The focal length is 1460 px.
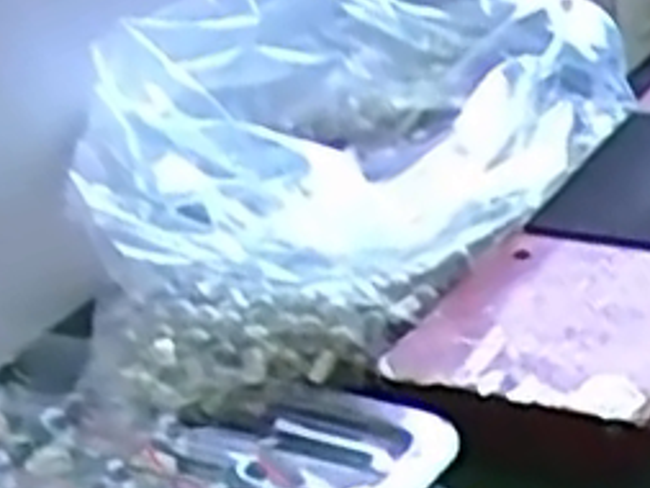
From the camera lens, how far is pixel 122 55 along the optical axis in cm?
50.1

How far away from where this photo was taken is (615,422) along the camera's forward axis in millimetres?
376

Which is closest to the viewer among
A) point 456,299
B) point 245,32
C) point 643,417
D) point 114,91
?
point 643,417

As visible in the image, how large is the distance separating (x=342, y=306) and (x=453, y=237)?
0.04 meters

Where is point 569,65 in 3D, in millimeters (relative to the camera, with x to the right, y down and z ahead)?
(93, -68, 552)

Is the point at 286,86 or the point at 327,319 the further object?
the point at 286,86

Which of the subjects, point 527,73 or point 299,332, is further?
point 527,73

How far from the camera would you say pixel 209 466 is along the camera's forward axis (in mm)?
398

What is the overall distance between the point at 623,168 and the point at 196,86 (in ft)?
0.52

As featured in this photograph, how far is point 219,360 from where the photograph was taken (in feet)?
1.48

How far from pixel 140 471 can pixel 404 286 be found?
10.5cm

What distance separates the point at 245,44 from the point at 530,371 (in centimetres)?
21.1

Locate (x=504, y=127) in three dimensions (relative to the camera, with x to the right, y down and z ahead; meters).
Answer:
(0.064, -0.042, 0.518)

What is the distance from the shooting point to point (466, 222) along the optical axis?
1.526 ft

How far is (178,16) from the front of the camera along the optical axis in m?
0.52

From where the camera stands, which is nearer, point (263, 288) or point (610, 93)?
point (263, 288)

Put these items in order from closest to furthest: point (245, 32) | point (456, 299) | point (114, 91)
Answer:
point (456, 299)
point (114, 91)
point (245, 32)

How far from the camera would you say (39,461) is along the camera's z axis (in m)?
0.42

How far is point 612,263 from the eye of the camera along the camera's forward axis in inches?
17.71

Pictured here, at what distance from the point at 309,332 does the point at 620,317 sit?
0.10 meters

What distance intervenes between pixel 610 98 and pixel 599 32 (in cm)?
2.8

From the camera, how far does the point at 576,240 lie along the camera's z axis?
0.47 m

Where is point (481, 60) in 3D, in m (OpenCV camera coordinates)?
(0.062, -0.072, 0.578)
